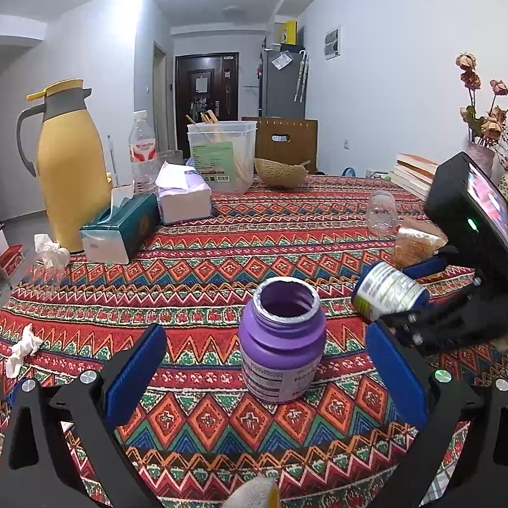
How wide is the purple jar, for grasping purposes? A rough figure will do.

6 centimetres.

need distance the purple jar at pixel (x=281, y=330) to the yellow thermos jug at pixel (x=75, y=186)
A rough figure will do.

40 centimetres.

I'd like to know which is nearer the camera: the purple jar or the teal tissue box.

The purple jar.

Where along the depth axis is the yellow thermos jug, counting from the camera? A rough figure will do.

31 centimetres.

